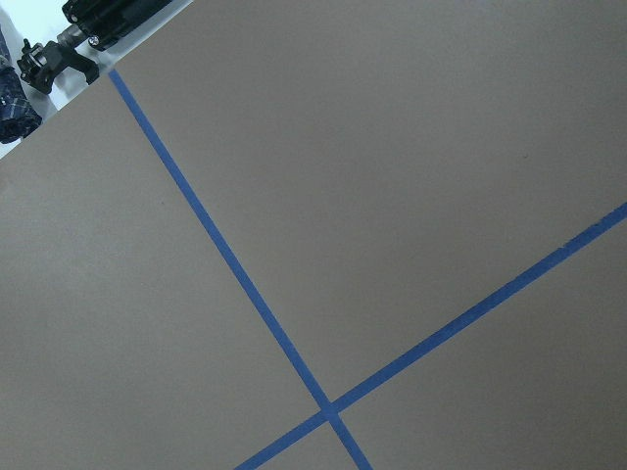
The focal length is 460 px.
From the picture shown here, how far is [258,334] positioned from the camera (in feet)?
1.347

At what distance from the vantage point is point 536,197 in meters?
0.375

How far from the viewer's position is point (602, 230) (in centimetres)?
36.2

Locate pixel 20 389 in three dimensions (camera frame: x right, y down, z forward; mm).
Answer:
(-294, 152, 453)

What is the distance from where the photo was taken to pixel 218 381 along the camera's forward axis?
41.3 cm

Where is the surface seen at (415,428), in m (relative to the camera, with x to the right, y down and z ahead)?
(0.084, 0.157, 0.375)

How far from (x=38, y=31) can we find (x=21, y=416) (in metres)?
0.490

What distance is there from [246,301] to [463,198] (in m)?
0.212

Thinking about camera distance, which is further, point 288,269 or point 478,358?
point 288,269

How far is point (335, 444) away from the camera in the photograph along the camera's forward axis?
387 millimetres

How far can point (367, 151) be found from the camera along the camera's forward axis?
0.408 meters

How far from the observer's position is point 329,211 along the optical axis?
41.0 centimetres

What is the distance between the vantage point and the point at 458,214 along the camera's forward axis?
0.386 metres

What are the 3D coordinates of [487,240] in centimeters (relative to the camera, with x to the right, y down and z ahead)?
(14.4, 0.2, 37.9)

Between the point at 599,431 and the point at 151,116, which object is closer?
the point at 599,431

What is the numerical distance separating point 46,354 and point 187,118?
0.273 metres

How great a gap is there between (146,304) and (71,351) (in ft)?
0.303

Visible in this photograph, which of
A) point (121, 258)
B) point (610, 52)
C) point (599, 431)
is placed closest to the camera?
point (599, 431)

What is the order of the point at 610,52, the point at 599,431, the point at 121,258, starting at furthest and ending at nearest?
the point at 121,258 → the point at 610,52 → the point at 599,431

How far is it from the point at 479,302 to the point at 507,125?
15.1cm

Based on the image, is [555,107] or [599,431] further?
[555,107]

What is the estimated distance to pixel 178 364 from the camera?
0.423m

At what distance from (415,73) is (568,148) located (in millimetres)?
143
